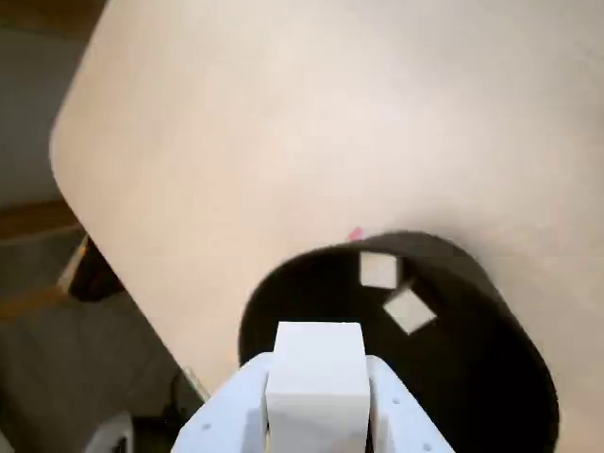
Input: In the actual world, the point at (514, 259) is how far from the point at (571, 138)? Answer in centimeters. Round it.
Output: Best guess: 7 centimeters.
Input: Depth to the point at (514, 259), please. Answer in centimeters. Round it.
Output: I'd say 20 centimeters.
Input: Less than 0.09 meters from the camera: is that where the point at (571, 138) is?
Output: No
